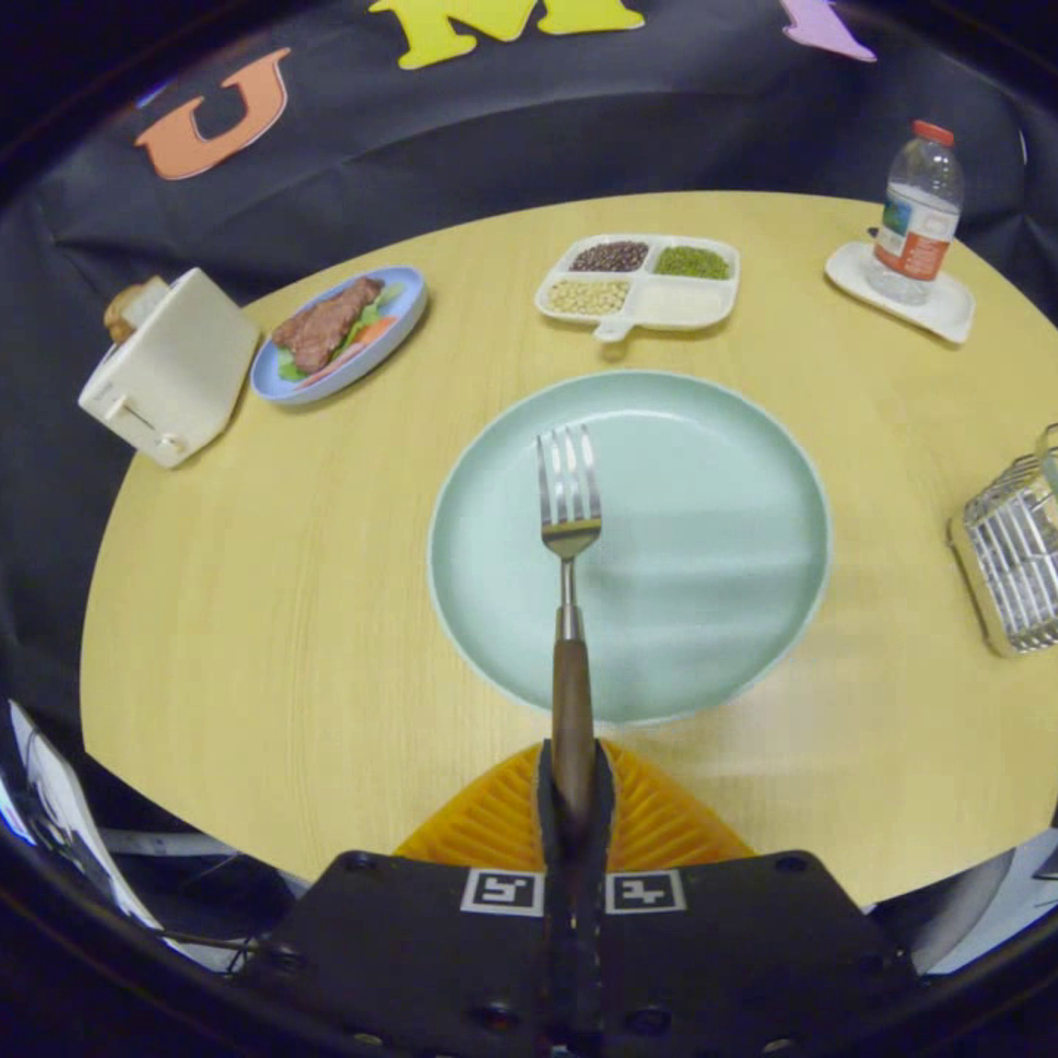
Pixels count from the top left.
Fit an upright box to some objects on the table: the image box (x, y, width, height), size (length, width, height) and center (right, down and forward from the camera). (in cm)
- light green plate: [428, 370, 404, 353]; [21.3, 20.4, 2.1]; [5.0, -0.2, 23.8] cm

